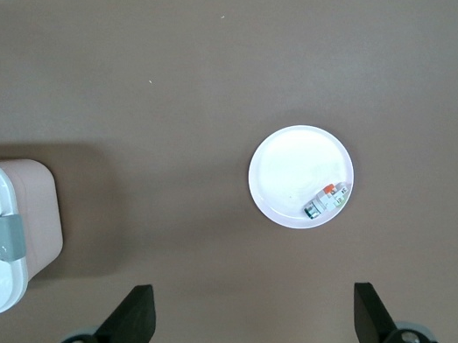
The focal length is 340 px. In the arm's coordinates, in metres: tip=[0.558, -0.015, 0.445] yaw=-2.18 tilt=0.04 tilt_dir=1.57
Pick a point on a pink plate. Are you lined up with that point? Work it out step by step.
Pink plate: at (289, 166)
Going straight down, the gripper lands at: (276, 165)
Offset right in the picture: about 0.023 m
Offset up in the picture: about -0.003 m
Picture right, in the arm's axes = (cos(yaw), sin(yaw)) = (cos(-2.18), sin(-2.18)) = (-0.572, -0.820)
Picture up, in the arm's axes = (-sin(yaw), cos(yaw)) = (0.820, -0.572)
Move = offset right * picture right + offset up * picture up = 0.023 * (-0.572, -0.820) + (-0.003) * (0.820, -0.572) = (-0.016, -0.017) m
New position = tip + move = (0.558, -0.015) + (-0.016, -0.017) = (0.542, -0.032) m
Distance to move = sqrt((-0.016)^2 + (-0.017)^2) = 0.023 m
Lined up (within 0.02 m)? 0.023 >= 0.02, so no
